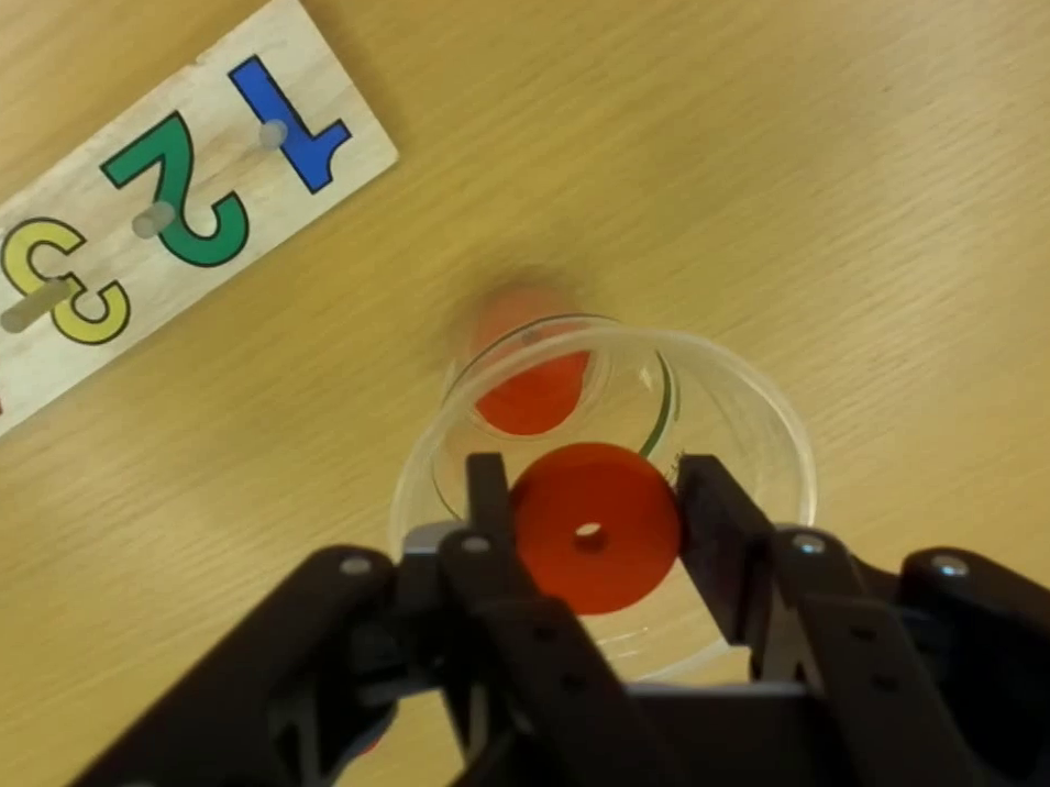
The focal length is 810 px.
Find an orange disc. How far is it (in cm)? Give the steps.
Location: (589, 497)
Edges: (558, 449), (635, 602)
Size in pixels = √((635 - 558)² + (602 - 449)²) = 171 px
Actual size ≈ 3.6 cm
Depth = focal length · actual size / size in pixels = 810 · 3.6 / 171 = 17.1 cm
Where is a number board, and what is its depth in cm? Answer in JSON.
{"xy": [178, 153], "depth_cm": 23.0}
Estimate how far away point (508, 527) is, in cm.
13.4
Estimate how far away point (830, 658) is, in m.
0.092
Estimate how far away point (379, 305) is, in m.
0.265
